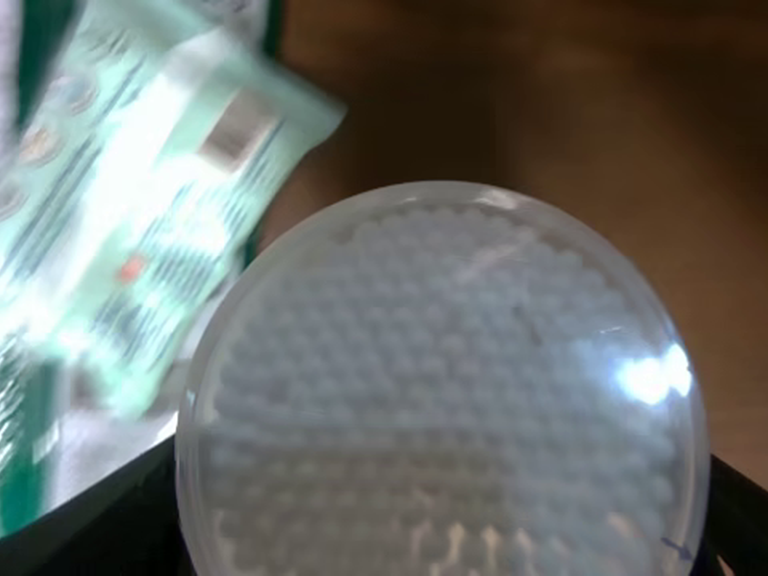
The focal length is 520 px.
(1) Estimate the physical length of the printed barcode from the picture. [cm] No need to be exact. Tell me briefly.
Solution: It's about 3 centimeters long.
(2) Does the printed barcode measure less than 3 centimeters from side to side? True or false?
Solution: true
